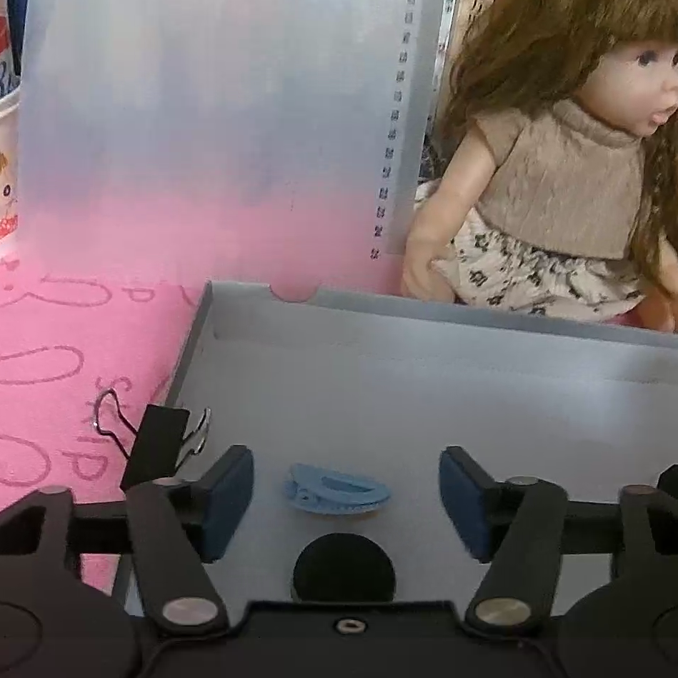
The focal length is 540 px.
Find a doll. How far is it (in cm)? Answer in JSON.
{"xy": [567, 164], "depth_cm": 25.8}
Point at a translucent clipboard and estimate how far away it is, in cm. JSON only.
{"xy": [224, 78], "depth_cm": 24.5}
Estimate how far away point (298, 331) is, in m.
0.240
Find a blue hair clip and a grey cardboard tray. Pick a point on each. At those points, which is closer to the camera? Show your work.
Blue hair clip: at (335, 489), depth ≈ 18.8 cm
Grey cardboard tray: at (496, 379), depth ≈ 24.5 cm
Compare the depths: 18.8 < 24.5
Closer to the camera: blue hair clip
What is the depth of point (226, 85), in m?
0.246
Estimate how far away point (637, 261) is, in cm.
27.8
